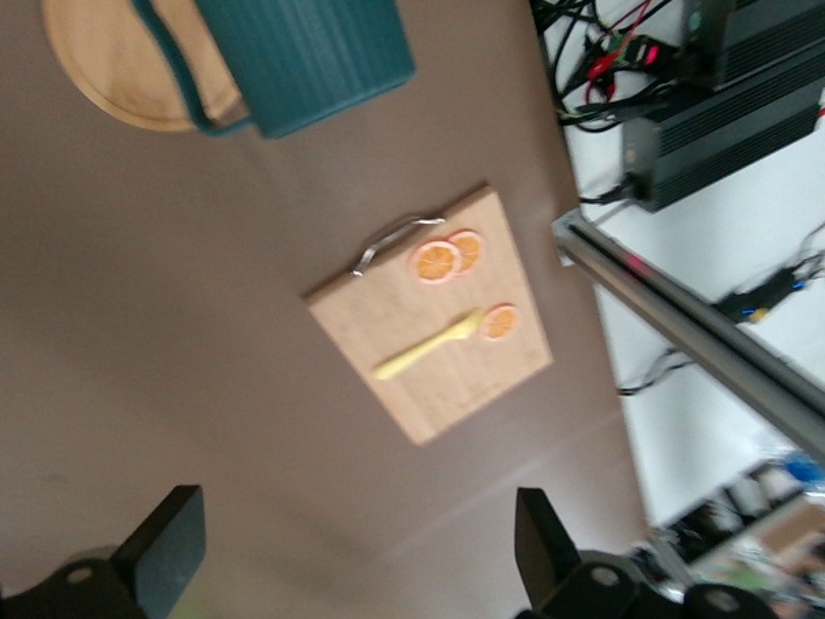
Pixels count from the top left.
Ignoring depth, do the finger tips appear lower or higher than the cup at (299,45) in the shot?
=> lower
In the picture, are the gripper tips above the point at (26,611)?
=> yes
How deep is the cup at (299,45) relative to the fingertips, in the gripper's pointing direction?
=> 6.4cm
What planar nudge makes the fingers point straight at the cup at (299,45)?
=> left: 2.8cm and up: 16.8cm
